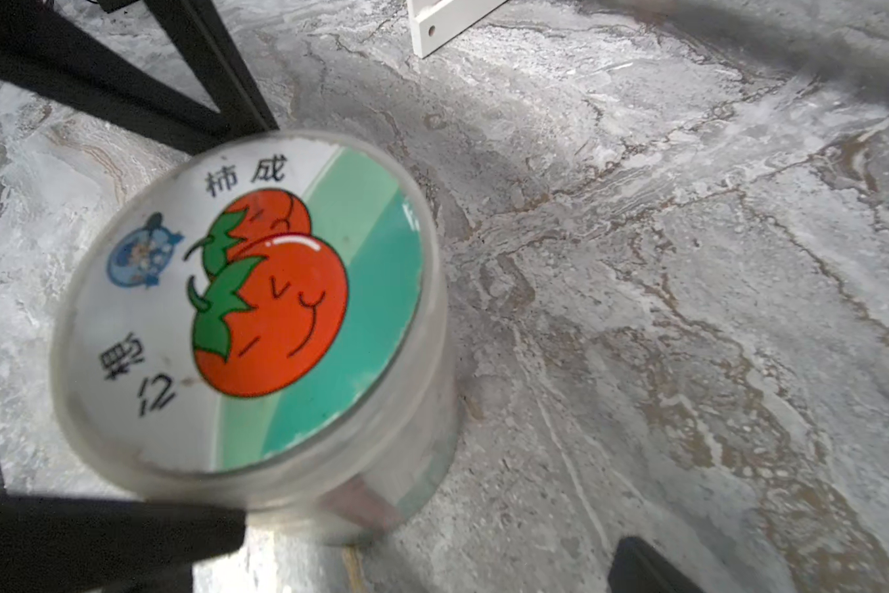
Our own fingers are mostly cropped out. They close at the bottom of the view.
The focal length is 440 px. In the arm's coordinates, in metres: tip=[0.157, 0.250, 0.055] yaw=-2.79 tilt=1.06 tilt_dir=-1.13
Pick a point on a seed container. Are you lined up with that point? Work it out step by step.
Seed container: at (246, 297)
Going straight down, the gripper lands at: (433, 584)
Gap right in the picture ~ -0.029 m
Gap up in the picture ~ 0.044 m
Picture right, in the arm's axes = (cos(yaw), sin(yaw)) = (cos(-2.79), sin(-2.79)) = (-0.939, -0.344)
Picture up, in the arm's axes = (-sin(yaw), cos(yaw)) = (0.344, -0.939)
Move = gap right * picture right + gap up * picture up = -0.029 * (-0.939, -0.344) + 0.044 * (0.344, -0.939) = (0.042, -0.031) m
New position = tip + move = (0.157, 0.250) + (0.042, -0.031) = (0.199, 0.219) m
Distance to move = sqrt(0.042**2 + (-0.031)**2) = 0.052 m
Lined up (within 0.02 m)? 0.052 >= 0.02, so no
